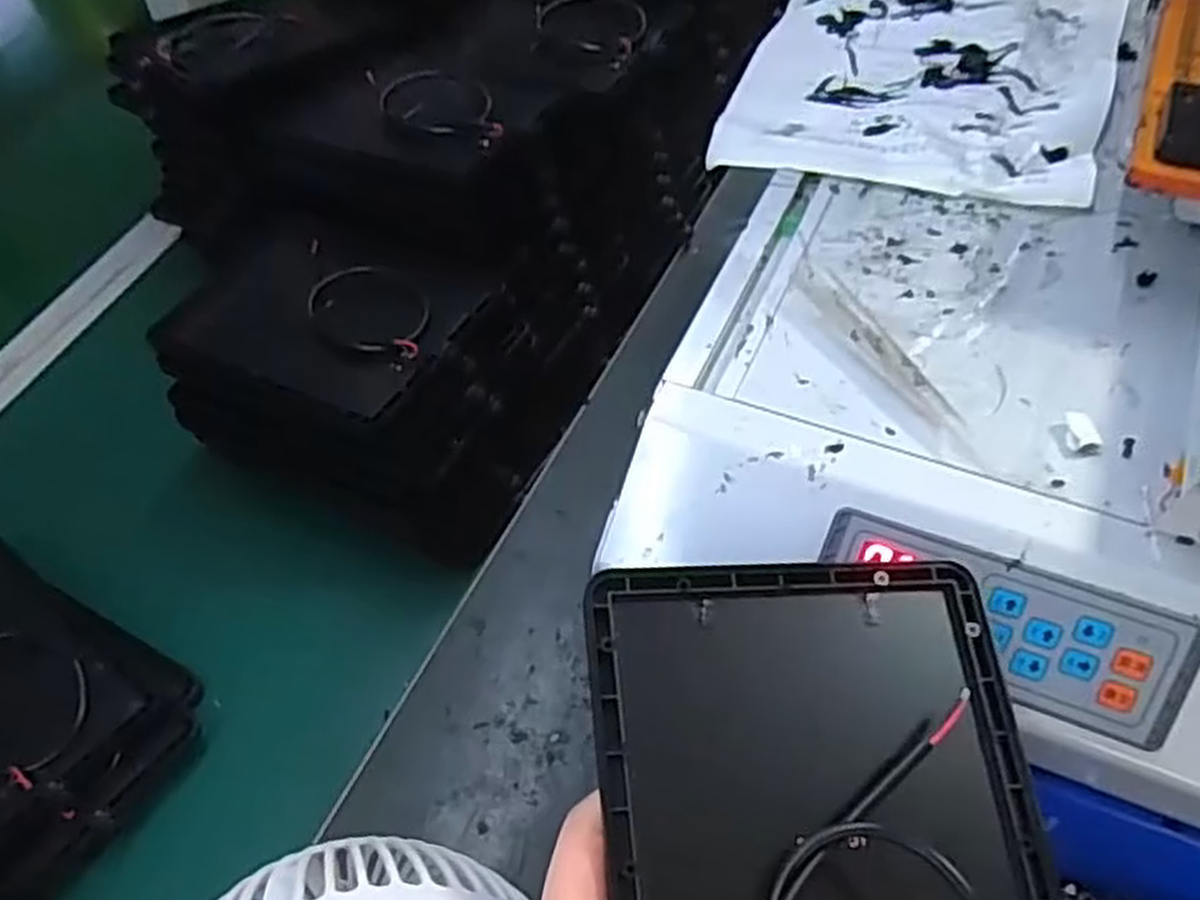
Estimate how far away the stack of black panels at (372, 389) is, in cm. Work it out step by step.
Edge pixels: (213, 270), (559, 431)
Actual span: about 21.3 cm
Apparent span = sqrt((559 - 213)^2 + (431 - 270)^2) = 382 px
Focal length: about 890 px
Distance from the camera = focal length * actual span / apparent span = 890 * 21.3 / 382 = 49.6 cm
